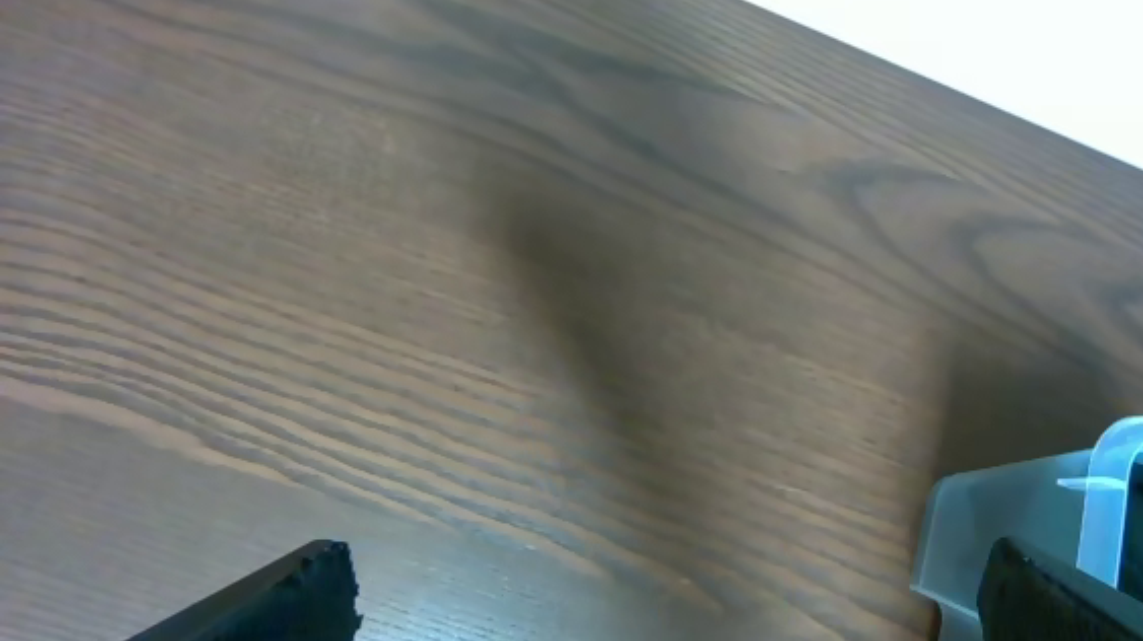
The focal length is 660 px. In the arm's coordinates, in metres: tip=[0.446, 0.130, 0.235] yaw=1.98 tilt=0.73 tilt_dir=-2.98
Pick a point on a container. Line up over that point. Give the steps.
Container: at (1048, 502)
Going straight down, the gripper lands at: (547, 525)
Error right in the image ≈ 0.195 m
Error up in the image ≈ 0.013 m
Image right, in the arm's axes = (cos(yaw), sin(yaw)) = (cos(1.98), sin(1.98)) = (-0.398, 0.917)
Image up, in the arm's axes = (-sin(yaw), cos(yaw)) = (-0.917, -0.398)
Move = error right × image right + error up × image up = 0.195 × (-0.398, 0.917) + 0.013 × (-0.917, -0.398) = (-0.090, 0.174) m
Goal = tip + move = (0.446, 0.130) + (-0.090, 0.174) = (0.356, 0.304) m
Length of the move = √((-0.090)² + 0.174²) = 0.196 m
Lined up before the move (within 0.02 m)? 0.196 ≥ 0.02, so no
